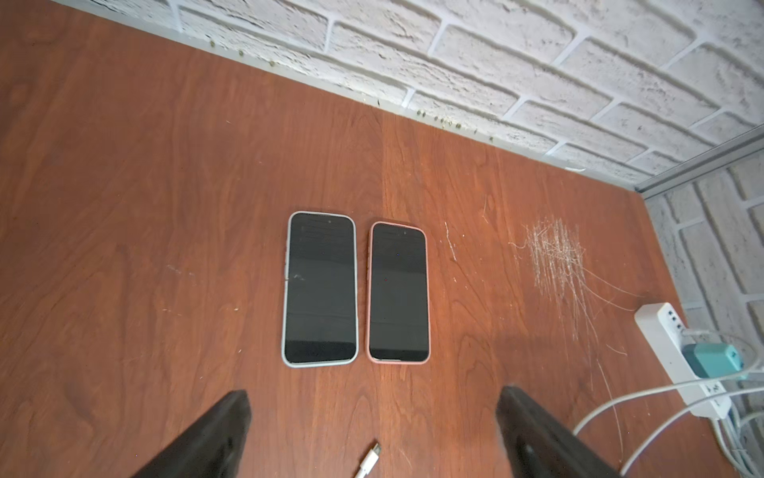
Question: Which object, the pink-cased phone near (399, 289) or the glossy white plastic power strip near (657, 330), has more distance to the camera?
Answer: The glossy white plastic power strip sits farther back.

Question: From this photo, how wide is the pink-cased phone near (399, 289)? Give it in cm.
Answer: 7.1 cm, roughly.

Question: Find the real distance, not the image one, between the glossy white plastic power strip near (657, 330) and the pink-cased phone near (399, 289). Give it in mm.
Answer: Somewhere around 434 mm.

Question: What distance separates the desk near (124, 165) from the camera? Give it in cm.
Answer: Approximately 26.1 cm.

